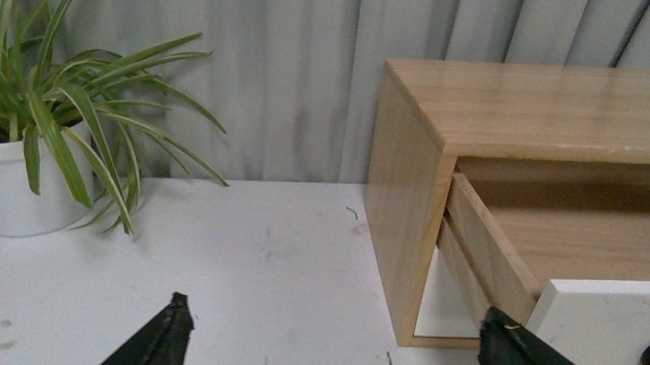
I need to center on the drawer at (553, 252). Shift left or right? Answer in a sentence. -> In the photo, the drawer is found to the right of the gripper.
How far should I advance the hand so its fingertips are level with the drawer? Answer in a sentence. -> Only counting the approach direction, the drawer is forward of the fingertip plane by 211 mm.
